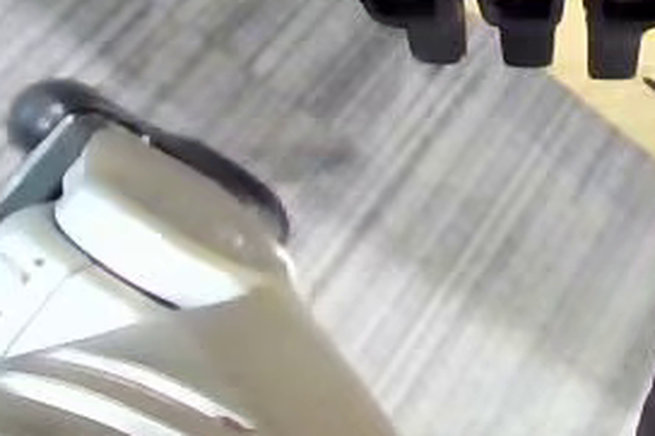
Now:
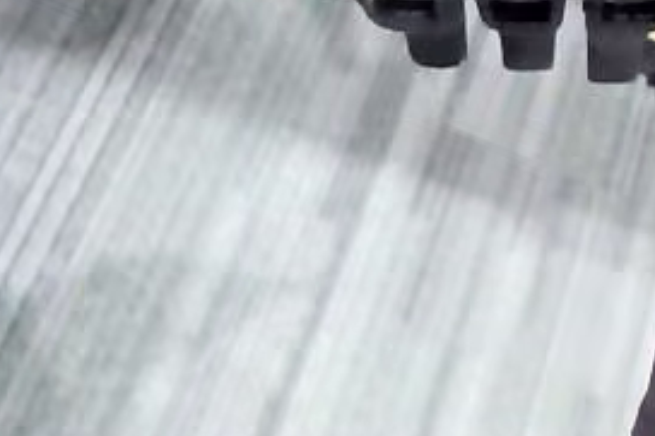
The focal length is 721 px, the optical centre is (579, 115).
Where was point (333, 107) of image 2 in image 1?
[601, 349]
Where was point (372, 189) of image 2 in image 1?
[611, 430]
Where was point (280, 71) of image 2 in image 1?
[572, 310]
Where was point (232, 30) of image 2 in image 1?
[547, 268]
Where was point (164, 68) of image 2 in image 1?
[492, 291]
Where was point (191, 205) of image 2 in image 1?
[477, 413]
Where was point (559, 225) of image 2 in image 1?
out of view
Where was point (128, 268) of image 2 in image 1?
out of view
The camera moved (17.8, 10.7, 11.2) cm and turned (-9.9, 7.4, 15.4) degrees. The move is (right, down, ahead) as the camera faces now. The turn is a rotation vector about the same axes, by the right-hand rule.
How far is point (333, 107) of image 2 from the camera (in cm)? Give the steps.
Same point in image 1: (601, 349)
Lens distortion: small
Without the rotation = (601, 349) rotated by (9.9, -7.4, -15.4) degrees = (552, 217)
Parallax in x = 552 - 333 = 219 px
Pixels from centre = 552 - 579 = -27 px
Depth = (focal length * move right - pixels from centre * move ahead) / parallax = (721 * 17.8 - (-27) * 11.2) / 219 = (12833.8 - (-302.4)) / 219 = 13136.2 / 219 = 60.0 cm
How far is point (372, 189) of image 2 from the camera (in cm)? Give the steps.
Same point in image 1: (611, 430)
Lens distortion: small
Without the rotation = (611, 430) rotated by (9.9, -7.4, -15.4) degrees = (581, 285)
Parallax in x = 581 - 372 = 209 px
Pixels from centre = 581 - 579 = 2 px
Depth = (focal length * move right - pixels from centre * move ahead) / parallax = (721 * 17.8 - 2 * 11.2) / 209 = (12833.8 - 22.4) / 209 = 12811.4 / 209 = 61.3 cm
